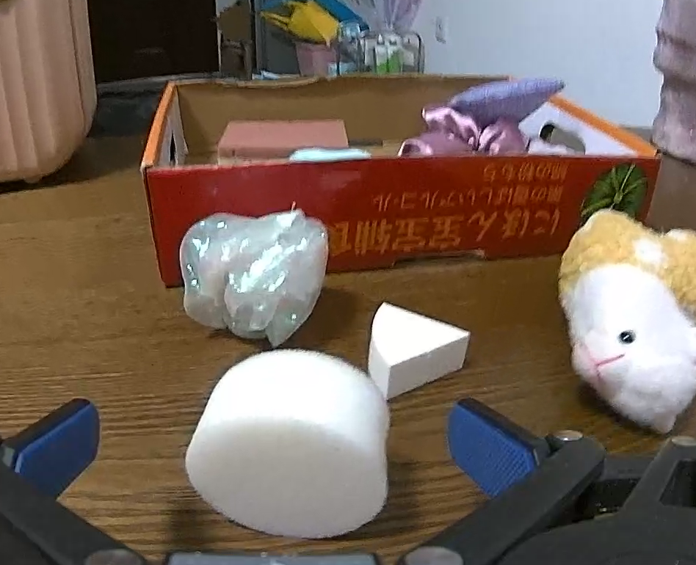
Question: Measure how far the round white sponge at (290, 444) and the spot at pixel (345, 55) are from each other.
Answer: 218.1 cm.

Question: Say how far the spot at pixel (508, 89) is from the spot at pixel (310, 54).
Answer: 242.4 cm.

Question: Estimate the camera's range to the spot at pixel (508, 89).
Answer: 37.6 cm.

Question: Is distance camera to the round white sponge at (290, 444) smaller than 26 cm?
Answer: Yes.

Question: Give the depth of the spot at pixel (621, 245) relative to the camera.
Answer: 24.4 cm.

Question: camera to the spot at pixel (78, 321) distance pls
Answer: 26.4 cm.

